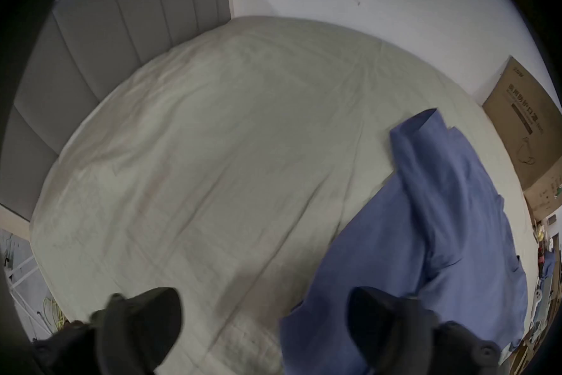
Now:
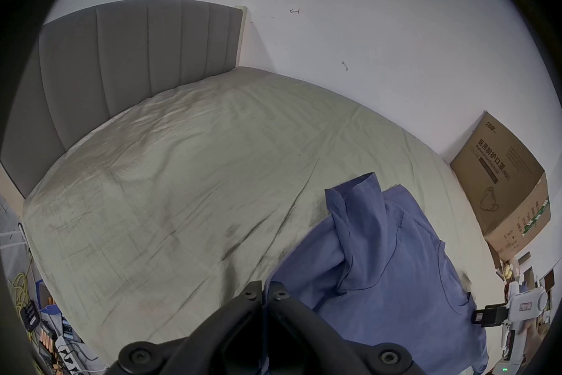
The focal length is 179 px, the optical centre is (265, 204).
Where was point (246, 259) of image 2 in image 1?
[311, 245]
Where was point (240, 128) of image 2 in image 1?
[257, 69]
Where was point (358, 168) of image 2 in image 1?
[410, 106]
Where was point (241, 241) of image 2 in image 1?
[298, 219]
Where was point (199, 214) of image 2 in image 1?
[226, 186]
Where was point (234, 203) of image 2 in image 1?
[276, 162]
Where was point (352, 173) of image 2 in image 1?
[405, 111]
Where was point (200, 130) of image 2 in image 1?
[207, 80]
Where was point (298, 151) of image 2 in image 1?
[339, 87]
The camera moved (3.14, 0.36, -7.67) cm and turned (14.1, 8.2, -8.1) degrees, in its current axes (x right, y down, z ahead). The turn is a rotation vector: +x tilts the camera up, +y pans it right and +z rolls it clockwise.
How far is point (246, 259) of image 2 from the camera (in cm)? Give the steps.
In image 1: (311, 245)
Lens distortion: small
With the camera's turn undone = (311, 245) rotated by (-14.1, -8.2, 8.1) degrees = (278, 298)
Disparity in y = 298 - 259 = 39 px
Pixels from centre = 298 - 204 = 94 px
Depth = (focal length * move down - pixels from centre * move ahead) / disparity = (179 * 0.36 - 94 * (-7.67)) / 39 = (64.44 - (-720.98)) / 39 = 785.42 / 39 = 20.1 cm
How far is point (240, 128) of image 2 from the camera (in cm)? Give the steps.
In image 1: (257, 69)
Lens distortion: too large to triangulate
Estimated depth ≈ 37.1 cm
